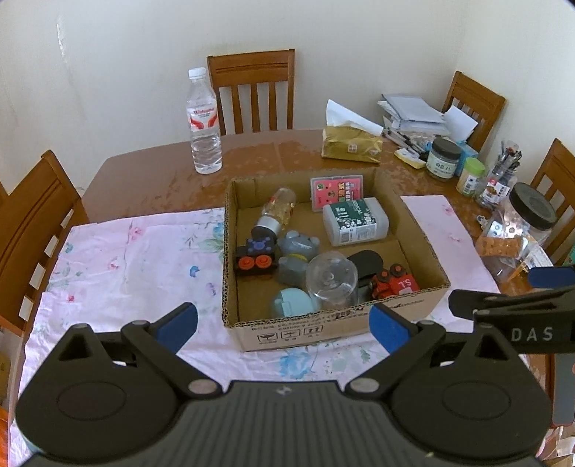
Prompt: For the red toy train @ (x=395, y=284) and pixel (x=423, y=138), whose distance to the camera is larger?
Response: pixel (x=423, y=138)

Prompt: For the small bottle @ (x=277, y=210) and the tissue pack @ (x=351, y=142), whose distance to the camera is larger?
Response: the tissue pack

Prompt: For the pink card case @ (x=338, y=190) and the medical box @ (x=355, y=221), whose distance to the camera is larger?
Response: the pink card case

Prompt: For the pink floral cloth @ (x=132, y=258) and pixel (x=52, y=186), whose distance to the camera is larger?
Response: pixel (x=52, y=186)

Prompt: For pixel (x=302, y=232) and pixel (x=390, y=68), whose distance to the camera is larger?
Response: pixel (x=390, y=68)

